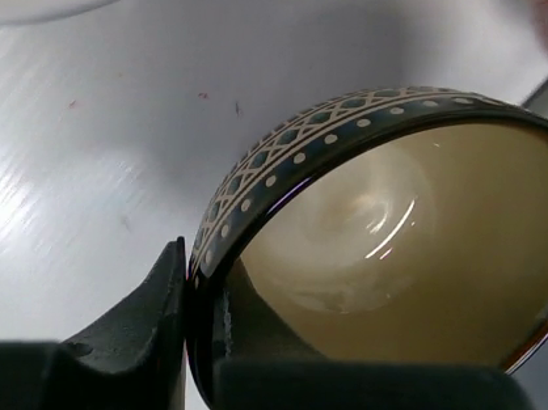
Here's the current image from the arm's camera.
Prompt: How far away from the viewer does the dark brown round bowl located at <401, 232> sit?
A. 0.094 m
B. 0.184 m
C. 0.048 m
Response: B

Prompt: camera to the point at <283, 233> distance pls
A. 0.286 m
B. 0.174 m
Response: B

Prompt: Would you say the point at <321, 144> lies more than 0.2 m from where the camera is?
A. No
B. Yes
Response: A

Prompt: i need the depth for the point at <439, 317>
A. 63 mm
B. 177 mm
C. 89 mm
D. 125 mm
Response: B

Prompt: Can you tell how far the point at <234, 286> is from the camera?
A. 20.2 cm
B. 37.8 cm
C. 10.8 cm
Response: C

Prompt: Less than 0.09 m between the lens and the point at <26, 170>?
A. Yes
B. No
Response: B

